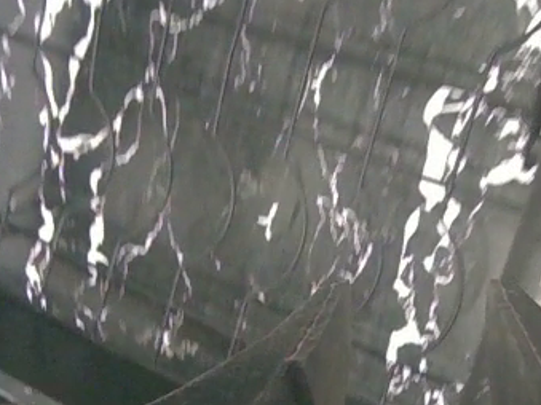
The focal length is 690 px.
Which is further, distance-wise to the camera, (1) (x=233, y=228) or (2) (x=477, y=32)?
(1) (x=233, y=228)

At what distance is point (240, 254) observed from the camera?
13.15 inches

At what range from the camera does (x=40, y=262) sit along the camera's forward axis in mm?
401

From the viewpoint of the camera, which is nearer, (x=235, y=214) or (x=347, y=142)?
(x=347, y=142)

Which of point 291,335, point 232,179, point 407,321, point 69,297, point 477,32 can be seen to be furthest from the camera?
point 69,297

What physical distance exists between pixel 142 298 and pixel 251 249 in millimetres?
70

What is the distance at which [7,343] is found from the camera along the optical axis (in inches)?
15.42

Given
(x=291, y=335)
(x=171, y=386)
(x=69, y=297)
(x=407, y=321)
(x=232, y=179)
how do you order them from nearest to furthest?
(x=291, y=335) < (x=407, y=321) < (x=232, y=179) < (x=171, y=386) < (x=69, y=297)

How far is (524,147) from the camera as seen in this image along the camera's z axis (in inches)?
10.20

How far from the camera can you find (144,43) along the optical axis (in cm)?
35.1

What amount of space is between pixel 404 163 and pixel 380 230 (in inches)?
1.22

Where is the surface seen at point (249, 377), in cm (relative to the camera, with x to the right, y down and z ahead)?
(-0.2, 2.3, 9.3)

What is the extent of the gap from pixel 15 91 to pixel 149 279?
0.408ft

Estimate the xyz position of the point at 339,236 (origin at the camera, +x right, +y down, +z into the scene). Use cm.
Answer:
(3.1, 1.5, 30.6)

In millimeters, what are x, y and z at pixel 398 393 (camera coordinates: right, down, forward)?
(56, 83, 298)

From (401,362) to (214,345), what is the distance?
0.10 m

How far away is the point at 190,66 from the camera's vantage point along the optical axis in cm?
33.9

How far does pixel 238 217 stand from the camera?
333 mm

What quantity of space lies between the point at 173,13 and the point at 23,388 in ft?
0.64

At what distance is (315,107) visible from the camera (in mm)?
306

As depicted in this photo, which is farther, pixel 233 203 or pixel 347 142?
pixel 233 203

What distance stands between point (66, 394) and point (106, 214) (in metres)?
0.09

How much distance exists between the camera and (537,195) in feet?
0.85
